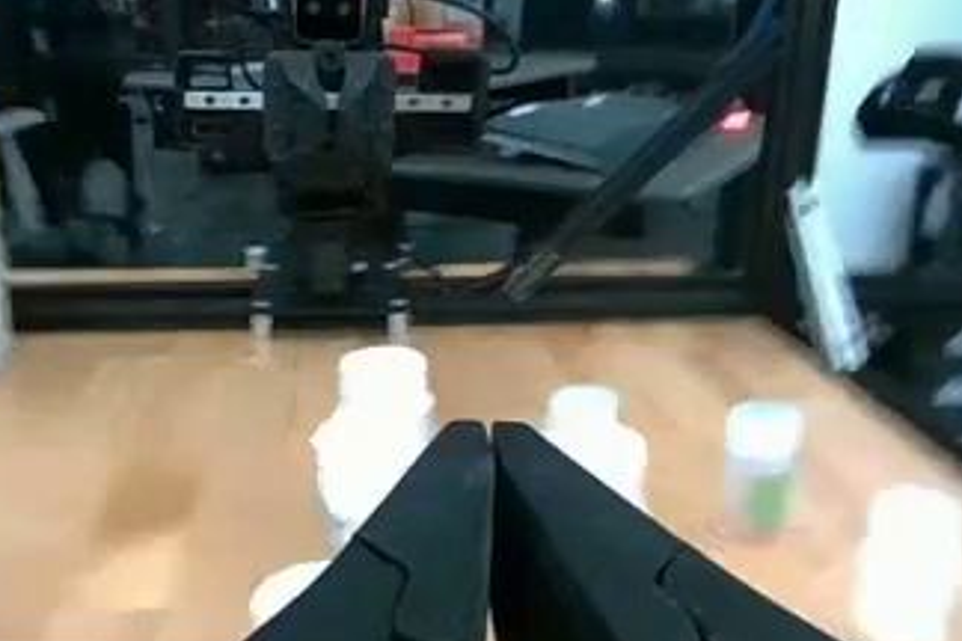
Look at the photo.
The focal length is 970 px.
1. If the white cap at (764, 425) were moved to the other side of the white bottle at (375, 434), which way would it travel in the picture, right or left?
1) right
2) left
2) left
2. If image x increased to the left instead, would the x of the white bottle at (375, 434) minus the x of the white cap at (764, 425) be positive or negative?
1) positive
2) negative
1) positive
